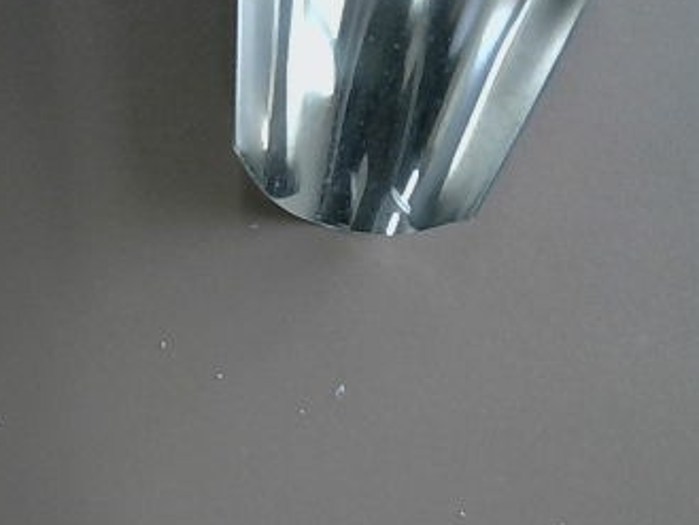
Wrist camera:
(1) Looking at this photo, what's the depth of the point at (x=491, y=421)?
a: 29.8 centimetres b: 14.7 centimetres
Solution: a
(2) The point at (x=517, y=122) to the point at (x=213, y=421), how far?
a: 12.1 centimetres b: 7.1 centimetres
Solution: a
(3) What's the range from the camera to the point at (x=432, y=13)?
a: 10.2 centimetres b: 26.8 centimetres c: 43.4 centimetres d: 16.5 centimetres
Solution: b
(4) Along the viewing direction, how far away is the point at (x=670, y=502)?
a: 114.8 centimetres b: 30.6 centimetres c: 59.3 centimetres
Solution: b
(5) Let me know whether the point at (x=517, y=122) is farther from the camera than 50 centimetres.
a: No b: Yes
Solution: a
(6) need distance the point at (x=432, y=13) to the point at (x=491, y=421)
a: 46.9 centimetres b: 23.7 centimetres c: 11.9 centimetres
Solution: c
(7) What is the depth value of the point at (x=1, y=96)?
a: 57.6 centimetres b: 27.5 centimetres
Solution: b
(8) Depth of the point at (x=213, y=421) from the viewer?
a: 14.7 centimetres b: 108.9 centimetres c: 28.7 centimetres d: 55.9 centimetres
Solution: c
